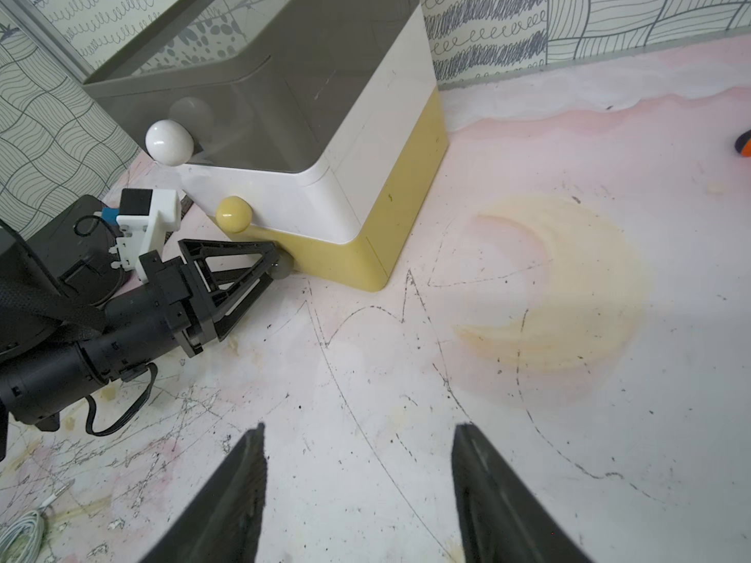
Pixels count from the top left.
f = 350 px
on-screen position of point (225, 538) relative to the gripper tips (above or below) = below
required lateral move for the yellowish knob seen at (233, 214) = left
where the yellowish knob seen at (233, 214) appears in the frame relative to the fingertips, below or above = above
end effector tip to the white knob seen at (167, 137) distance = 0.22 m
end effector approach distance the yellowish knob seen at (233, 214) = 0.20 m
